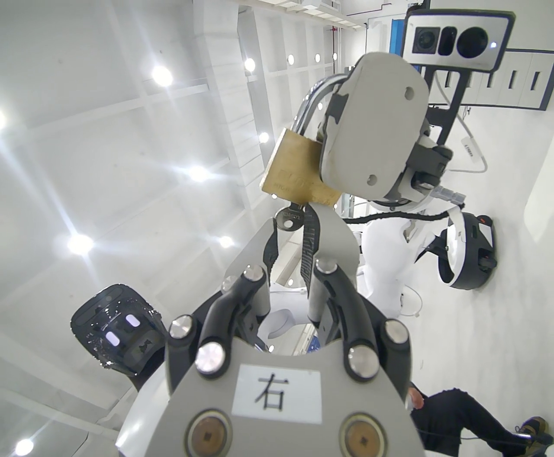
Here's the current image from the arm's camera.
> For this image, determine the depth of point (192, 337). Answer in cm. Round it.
Roughly 7 cm
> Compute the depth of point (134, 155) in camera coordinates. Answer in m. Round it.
Roughly 2.67 m
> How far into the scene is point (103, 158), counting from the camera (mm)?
Roughly 2390 mm
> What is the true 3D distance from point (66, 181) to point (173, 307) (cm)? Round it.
Roughly 262 cm
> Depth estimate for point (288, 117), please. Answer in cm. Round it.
Roughly 538 cm
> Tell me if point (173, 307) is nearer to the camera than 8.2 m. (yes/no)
Yes
